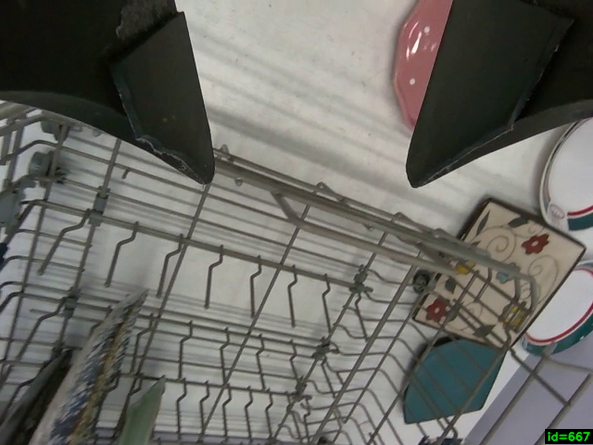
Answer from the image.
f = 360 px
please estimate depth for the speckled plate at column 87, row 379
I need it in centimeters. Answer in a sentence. Seen from the camera, the speckled plate at column 87, row 379 lies at a depth of 20.1 centimetres.
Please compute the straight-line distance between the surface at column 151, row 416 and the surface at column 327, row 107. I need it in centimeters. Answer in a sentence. The straight-line distance between the surface at column 151, row 416 and the surface at column 327, row 107 is 35.6 centimetres.
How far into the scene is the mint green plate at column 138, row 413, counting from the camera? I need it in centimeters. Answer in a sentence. Looking through the camera, the mint green plate at column 138, row 413 is about 34.7 centimetres away.
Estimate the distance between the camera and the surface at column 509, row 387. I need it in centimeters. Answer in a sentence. The distance between the lens and the surface at column 509, row 387 is 73.8 centimetres.
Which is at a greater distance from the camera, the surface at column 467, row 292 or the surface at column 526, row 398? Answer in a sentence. Of the surface at column 467, row 292 and the surface at column 526, row 398, the camera is farther from the surface at column 526, row 398.
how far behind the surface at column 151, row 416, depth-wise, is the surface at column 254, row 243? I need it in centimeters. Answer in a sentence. The camera's distance to the surface at column 254, row 243 is greater than its distance to the surface at column 151, row 416 by 9.3 centimetres.
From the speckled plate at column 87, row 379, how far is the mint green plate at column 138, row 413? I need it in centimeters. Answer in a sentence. In the real scene, the speckled plate at column 87, row 379 and the mint green plate at column 138, row 413 are separated by 17.9 centimetres, point to point.
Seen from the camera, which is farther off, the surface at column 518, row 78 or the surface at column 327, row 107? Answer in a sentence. Of the surface at column 518, row 78 and the surface at column 327, row 107, the more remote from the camera is the surface at column 327, row 107.
